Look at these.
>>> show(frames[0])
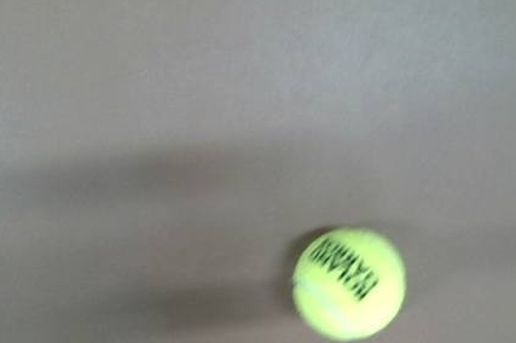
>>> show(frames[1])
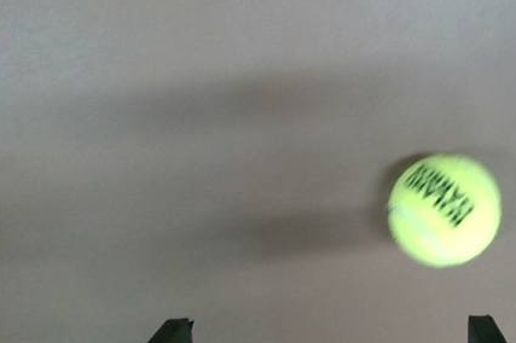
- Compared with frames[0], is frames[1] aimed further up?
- no
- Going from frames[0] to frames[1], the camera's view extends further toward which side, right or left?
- left
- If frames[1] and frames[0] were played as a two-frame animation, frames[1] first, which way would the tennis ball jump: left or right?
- left
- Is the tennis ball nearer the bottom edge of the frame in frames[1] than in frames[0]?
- no
